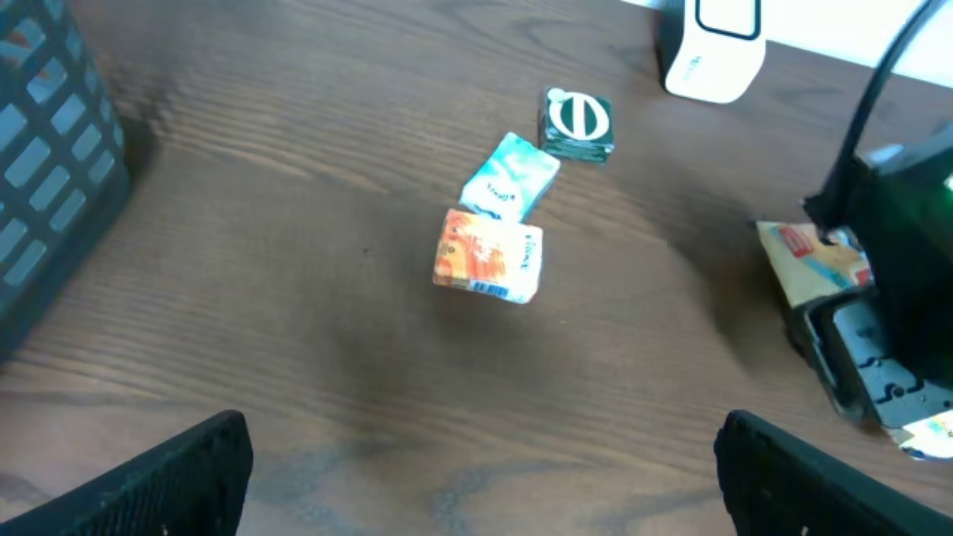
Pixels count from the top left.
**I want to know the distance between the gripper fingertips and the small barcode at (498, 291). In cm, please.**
~25.3 centimetres.

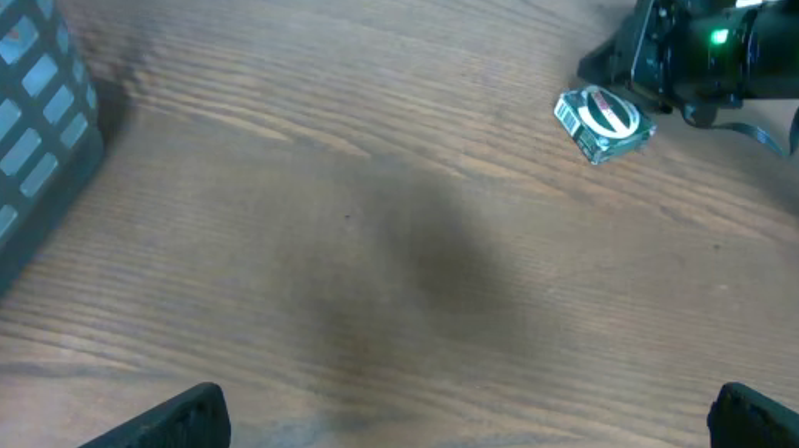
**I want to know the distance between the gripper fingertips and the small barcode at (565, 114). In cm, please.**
~37.2 centimetres.

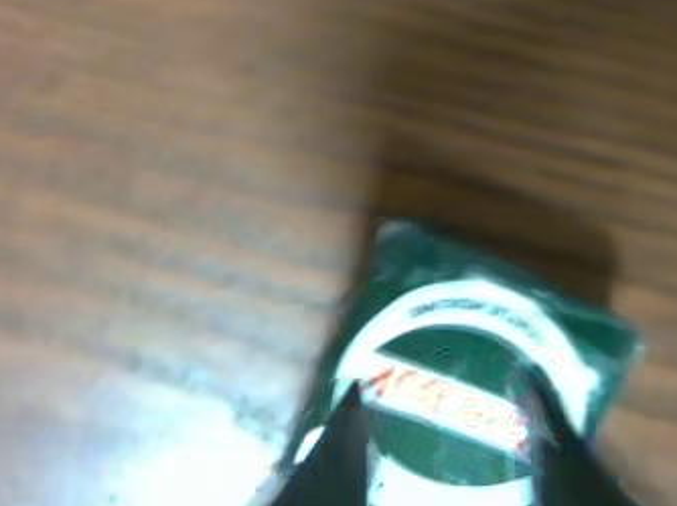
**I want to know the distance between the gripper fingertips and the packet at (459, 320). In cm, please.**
~4.4 centimetres.

